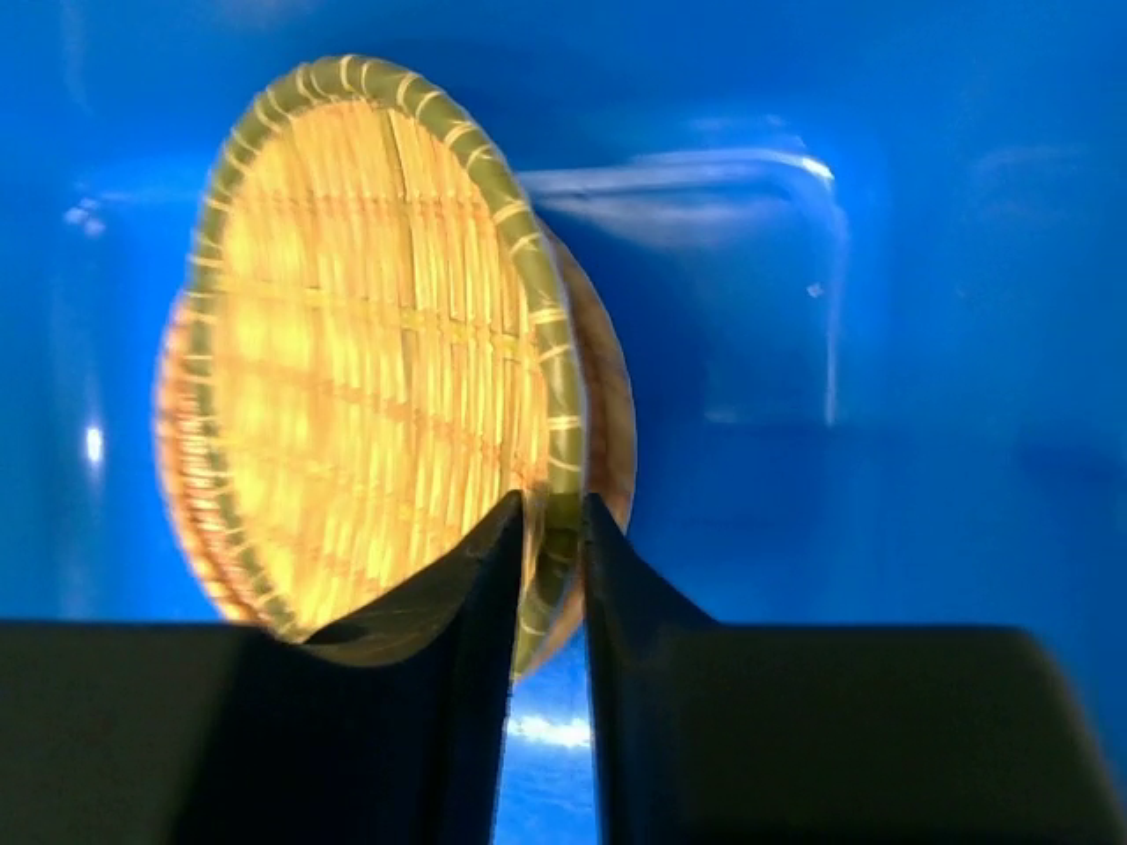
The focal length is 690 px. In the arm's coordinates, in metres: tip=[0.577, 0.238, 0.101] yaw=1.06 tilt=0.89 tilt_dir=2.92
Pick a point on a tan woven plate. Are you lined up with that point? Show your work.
Tan woven plate: at (390, 356)
Where the gripper would land if lowered vertically: (636, 473)
Error right in the image ≈ -0.059 m
Error up in the image ≈ 0.035 m
Image right, in the arm's axes = (cos(yaw), sin(yaw)) = (cos(1.06), sin(1.06)) = (0.489, 0.872)
Image up, in the arm's axes = (-sin(yaw), cos(yaw)) = (-0.872, 0.489)
Move = error right · image right + error up · image up = -0.059 · (0.489, 0.872) + 0.035 · (-0.872, 0.489) = (-0.059, -0.034) m
New position = tip + move = (0.577, 0.238) + (-0.059, -0.034) = (0.518, 0.204) m
Distance to move = √((-0.059)² + (-0.034)²) = 0.068 m
Lined up (within 0.02 m)? 0.068 ≥ 0.02, so no
